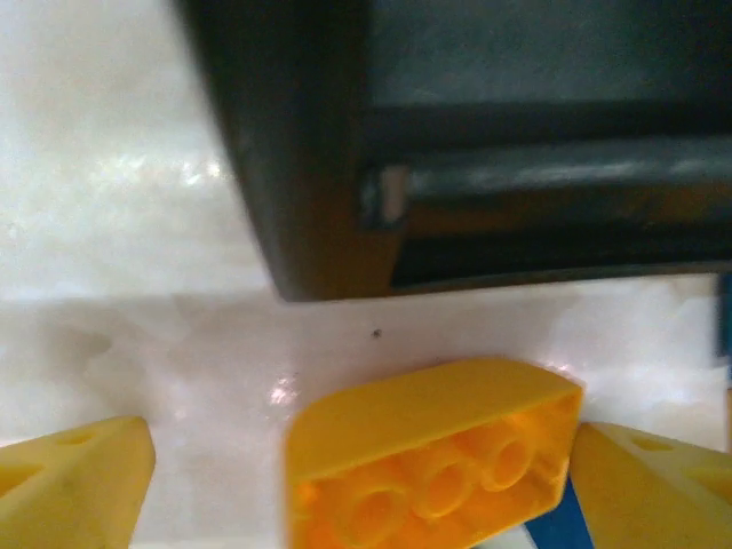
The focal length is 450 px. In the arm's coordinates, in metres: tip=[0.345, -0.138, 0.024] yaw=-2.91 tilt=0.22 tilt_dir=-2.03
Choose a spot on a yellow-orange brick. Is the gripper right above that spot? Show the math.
Yellow-orange brick: at (429, 452)
Spot straight below the gripper: (362, 442)
Offset right in the image ~ 0.011 m
Offset up in the image ~ 0.007 m, ignoring height (the point only appears below the landing spot because of the viewpoint)
Image right, in the arm's axes = (cos(yaw), sin(yaw)) = (cos(-2.91), sin(-2.91)) = (-0.973, -0.230)
Image up, in the arm's axes = (-sin(yaw), cos(yaw)) = (0.230, -0.973)
Move = offset right * image right + offset up * image up = 0.011 * (-0.973, -0.230) + 0.007 * (0.230, -0.973) = (-0.009, -0.009) m
Goal = tip + move = (0.345, -0.138) + (-0.009, -0.009) = (0.336, -0.147) m
Distance to move = sqrt((-0.009)**2 + (-0.009)**2) = 0.013 m
Lined up (within 0.02 m)? 0.013 < 0.02, so yes
